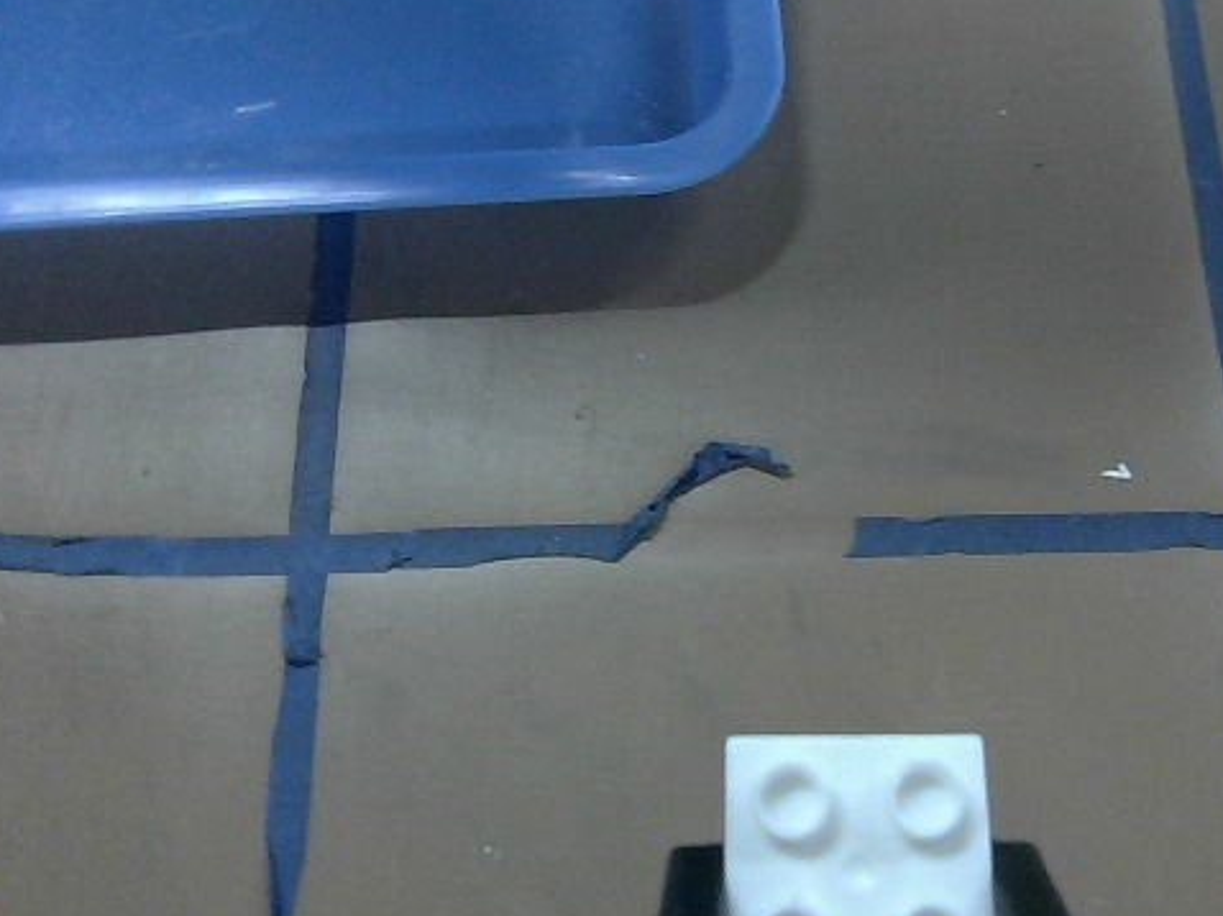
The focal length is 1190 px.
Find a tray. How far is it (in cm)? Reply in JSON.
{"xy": [172, 44], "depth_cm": 33.7}
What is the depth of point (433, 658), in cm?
28.6
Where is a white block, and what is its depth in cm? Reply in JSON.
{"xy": [858, 835], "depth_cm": 14.3}
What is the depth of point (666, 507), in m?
0.296
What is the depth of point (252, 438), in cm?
30.2
